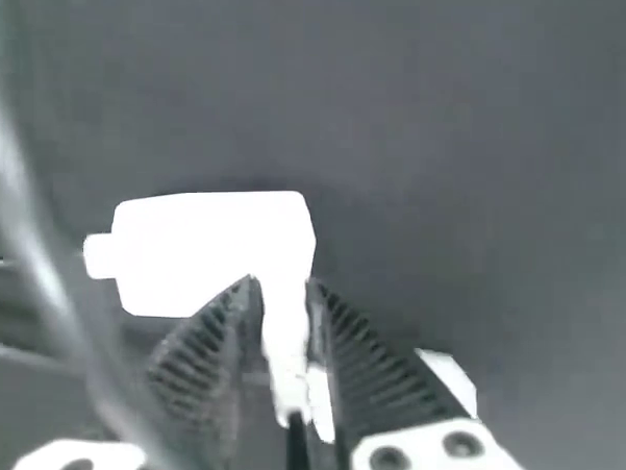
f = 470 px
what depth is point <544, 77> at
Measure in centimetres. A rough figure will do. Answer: approx. 13 cm
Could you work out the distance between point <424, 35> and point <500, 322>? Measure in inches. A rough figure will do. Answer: approx. 4 in
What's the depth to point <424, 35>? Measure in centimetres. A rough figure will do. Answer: approx. 12 cm
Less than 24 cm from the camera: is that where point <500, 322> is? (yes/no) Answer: yes
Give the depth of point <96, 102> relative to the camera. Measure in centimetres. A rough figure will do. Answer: approx. 11 cm
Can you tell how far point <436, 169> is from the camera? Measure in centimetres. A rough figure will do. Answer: approx. 13 cm
